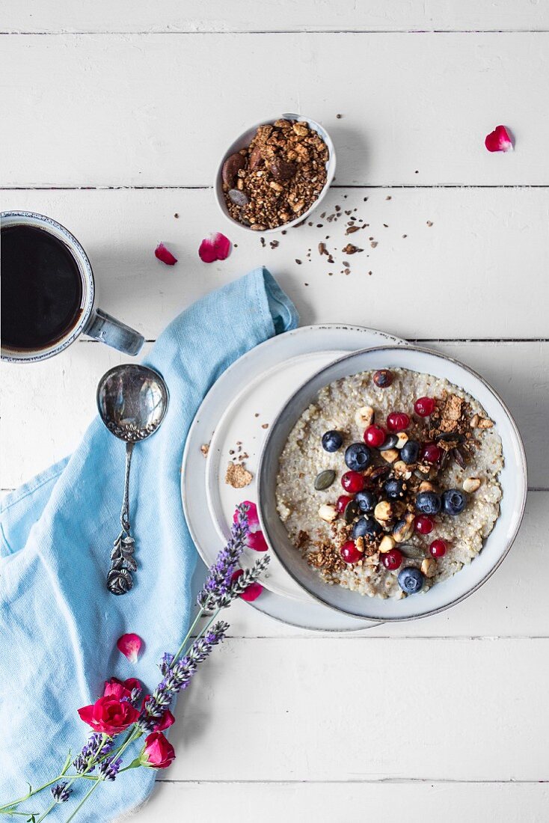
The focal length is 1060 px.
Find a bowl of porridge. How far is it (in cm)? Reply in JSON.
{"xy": [391, 482], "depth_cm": 62.7}
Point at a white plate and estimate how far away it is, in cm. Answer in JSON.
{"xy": [247, 428], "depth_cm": 66.3}
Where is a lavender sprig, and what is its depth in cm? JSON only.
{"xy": [224, 565], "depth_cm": 65.0}
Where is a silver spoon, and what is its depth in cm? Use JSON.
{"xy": [130, 425], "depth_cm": 67.6}
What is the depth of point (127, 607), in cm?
69.2
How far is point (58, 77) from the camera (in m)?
0.70
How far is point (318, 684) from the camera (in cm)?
71.2
